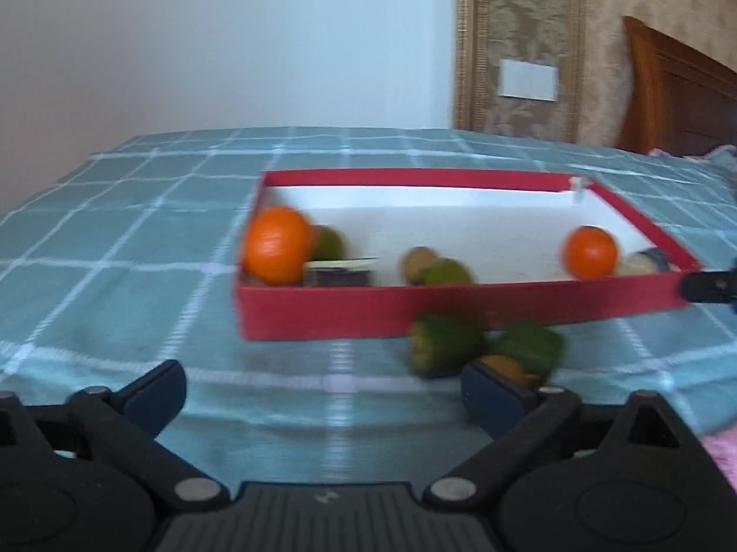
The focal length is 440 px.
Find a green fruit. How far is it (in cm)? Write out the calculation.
Pixel: (443, 271)
Edges: (422, 272), (468, 270)
Apparent size = √((468 − 422)² + (272 − 270)²) = 46 px
Actual size ≈ 2.5 cm
Depth = focal length × actual size / apparent size = 440 × 2.5 / 46 = 23.9 cm
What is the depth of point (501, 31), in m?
0.837
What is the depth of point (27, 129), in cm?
76.2
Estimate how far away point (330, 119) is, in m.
0.930
